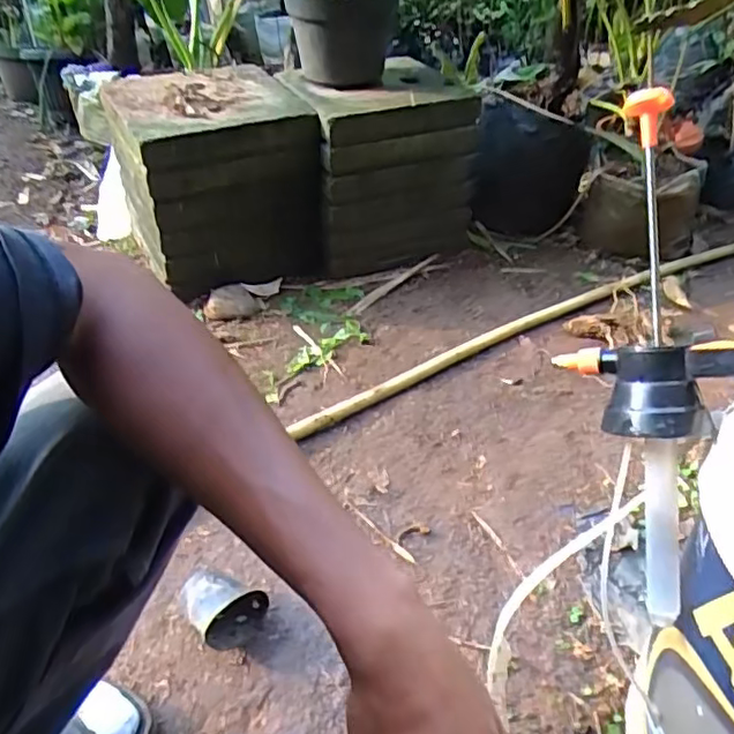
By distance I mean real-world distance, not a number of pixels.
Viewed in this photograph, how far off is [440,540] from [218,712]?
1.041 ft

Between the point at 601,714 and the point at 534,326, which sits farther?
the point at 534,326

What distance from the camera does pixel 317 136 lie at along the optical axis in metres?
1.134

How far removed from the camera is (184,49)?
1.812 meters

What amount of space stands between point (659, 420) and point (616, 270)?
3.262ft

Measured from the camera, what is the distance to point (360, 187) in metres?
1.206

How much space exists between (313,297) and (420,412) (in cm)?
38.4

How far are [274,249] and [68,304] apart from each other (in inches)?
37.55

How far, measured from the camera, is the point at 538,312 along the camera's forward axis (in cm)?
121.9

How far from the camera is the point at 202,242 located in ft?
3.866

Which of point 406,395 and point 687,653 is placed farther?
point 406,395

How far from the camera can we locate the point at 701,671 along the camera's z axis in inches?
18.57

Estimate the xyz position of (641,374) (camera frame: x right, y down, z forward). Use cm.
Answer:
(19.6, 0.5, 46.4)

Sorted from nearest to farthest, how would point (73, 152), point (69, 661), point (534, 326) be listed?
1. point (69, 661)
2. point (534, 326)
3. point (73, 152)

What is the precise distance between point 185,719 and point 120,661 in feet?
0.314

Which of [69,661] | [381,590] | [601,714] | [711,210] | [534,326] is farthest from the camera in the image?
[711,210]

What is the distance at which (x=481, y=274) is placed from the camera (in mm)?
1390

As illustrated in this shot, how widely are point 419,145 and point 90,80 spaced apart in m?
1.454

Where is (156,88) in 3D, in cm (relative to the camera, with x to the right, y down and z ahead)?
(-37.2, -49.2, 114.5)

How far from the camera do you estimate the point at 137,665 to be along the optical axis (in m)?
0.677

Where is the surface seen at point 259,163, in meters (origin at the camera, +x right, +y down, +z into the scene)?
(-0.184, -0.347, 1.105)

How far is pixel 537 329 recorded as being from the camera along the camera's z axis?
119.1 centimetres

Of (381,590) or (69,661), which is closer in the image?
(381,590)
